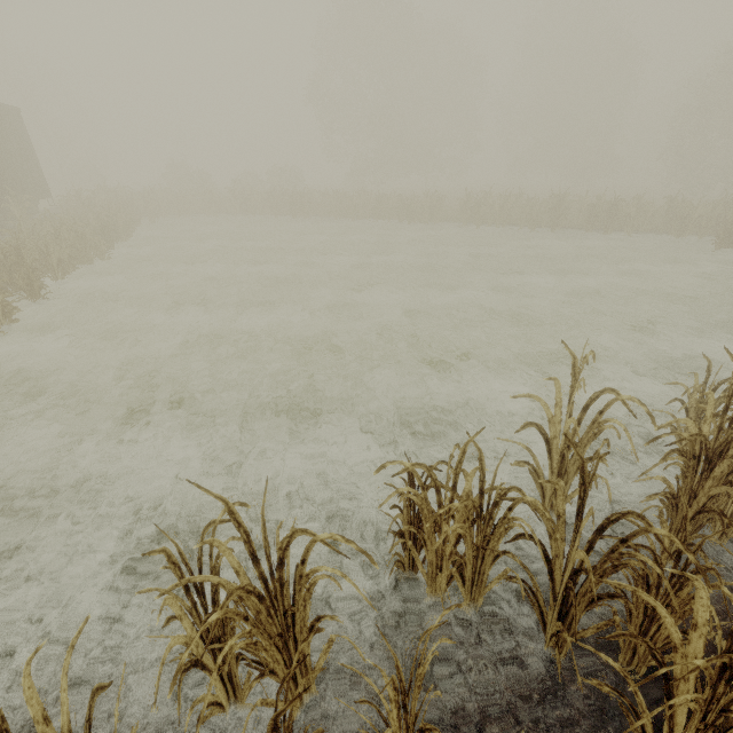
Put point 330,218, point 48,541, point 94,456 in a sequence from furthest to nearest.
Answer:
point 330,218 > point 94,456 > point 48,541

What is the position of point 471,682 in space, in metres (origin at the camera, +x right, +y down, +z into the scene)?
(0.76, 2.30, 2.67)

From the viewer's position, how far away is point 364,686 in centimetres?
267

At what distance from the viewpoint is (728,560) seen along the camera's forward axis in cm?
347

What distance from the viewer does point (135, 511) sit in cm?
427

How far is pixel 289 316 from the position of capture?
33.3ft

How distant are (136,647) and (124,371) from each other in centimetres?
578

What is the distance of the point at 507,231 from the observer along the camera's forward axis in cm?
2038

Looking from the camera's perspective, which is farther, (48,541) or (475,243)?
(475,243)

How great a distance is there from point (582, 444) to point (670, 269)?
14.6m

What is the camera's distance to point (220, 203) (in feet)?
89.3

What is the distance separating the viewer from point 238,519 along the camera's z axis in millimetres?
1846

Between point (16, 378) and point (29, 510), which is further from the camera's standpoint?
point (16, 378)

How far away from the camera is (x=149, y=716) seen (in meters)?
2.57

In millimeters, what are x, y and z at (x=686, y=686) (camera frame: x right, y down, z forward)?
(1588, 1588, 1818)

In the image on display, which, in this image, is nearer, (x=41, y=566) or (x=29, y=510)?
(x=41, y=566)

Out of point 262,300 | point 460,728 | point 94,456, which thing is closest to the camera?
point 460,728

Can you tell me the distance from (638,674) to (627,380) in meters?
5.38

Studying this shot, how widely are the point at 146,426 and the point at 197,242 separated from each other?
15936 mm

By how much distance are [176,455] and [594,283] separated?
1353 cm

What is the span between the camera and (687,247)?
650 inches

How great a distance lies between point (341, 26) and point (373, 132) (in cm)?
1021
